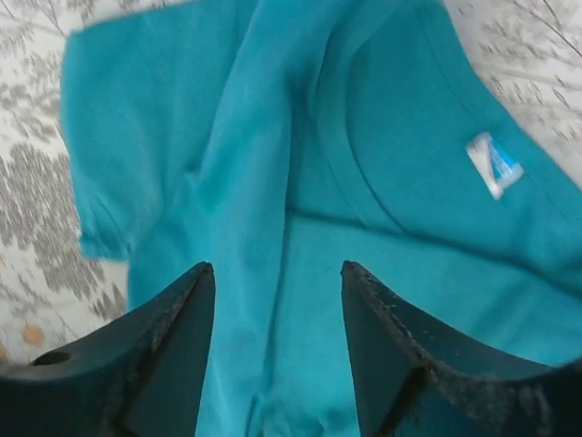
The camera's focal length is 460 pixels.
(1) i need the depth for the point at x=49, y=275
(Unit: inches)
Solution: 13.1 inches, roughly.
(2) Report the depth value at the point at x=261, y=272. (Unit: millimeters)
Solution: Around 279 millimeters.
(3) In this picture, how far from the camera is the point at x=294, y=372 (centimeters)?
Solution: About 29.3 centimeters.
